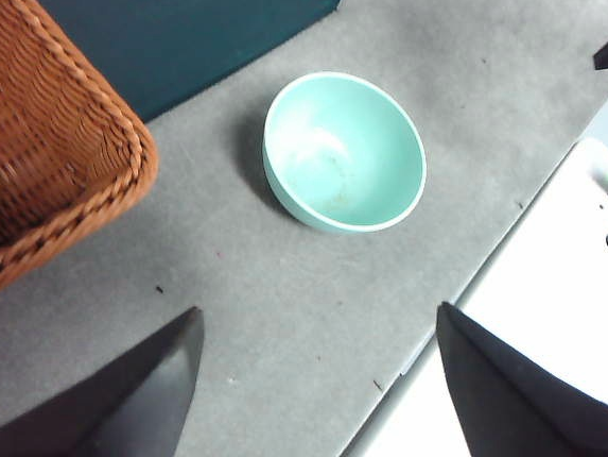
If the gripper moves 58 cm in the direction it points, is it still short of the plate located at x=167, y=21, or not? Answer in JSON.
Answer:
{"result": false}
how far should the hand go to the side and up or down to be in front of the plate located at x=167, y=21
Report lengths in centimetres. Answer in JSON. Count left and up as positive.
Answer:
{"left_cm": 12.0, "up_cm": 7.1}
